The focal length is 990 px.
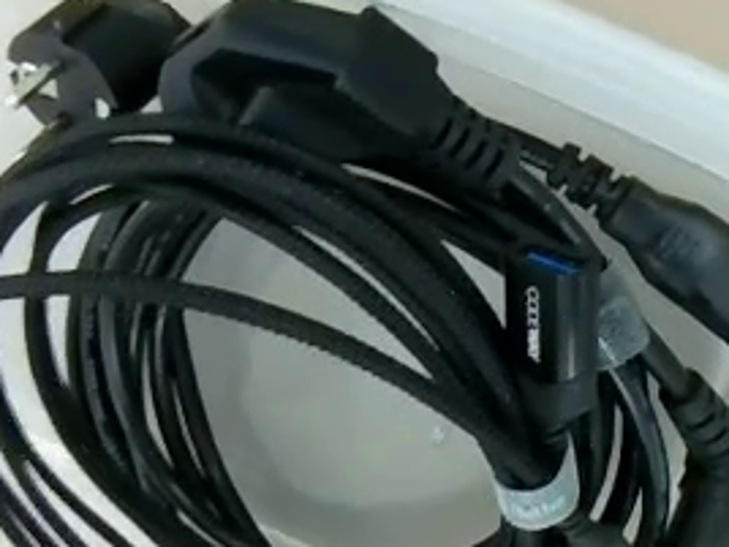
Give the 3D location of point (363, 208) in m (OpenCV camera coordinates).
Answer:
(0.000, -0.012, 0.173)

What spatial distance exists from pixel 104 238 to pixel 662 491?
0.149 metres

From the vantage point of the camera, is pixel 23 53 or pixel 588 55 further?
pixel 23 53

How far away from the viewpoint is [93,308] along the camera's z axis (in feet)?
0.875

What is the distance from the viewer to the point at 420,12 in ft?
0.520

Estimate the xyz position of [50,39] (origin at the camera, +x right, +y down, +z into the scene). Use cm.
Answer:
(-7.6, -5.8, 22.8)

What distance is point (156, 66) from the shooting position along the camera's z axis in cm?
24.0

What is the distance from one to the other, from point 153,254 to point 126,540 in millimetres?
102

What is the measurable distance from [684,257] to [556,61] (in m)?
0.082

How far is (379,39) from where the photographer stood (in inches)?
6.46

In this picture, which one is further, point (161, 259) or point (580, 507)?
point (161, 259)

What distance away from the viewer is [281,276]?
0.268 metres

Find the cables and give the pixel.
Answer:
[300, 412]

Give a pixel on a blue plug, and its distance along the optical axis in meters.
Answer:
(561,292), 0.169 meters

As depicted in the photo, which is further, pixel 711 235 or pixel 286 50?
pixel 711 235

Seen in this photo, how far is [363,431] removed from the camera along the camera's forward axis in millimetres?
281

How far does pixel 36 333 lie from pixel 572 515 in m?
0.157

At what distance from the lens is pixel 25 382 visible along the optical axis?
0.302 m

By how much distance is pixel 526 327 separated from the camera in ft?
0.604
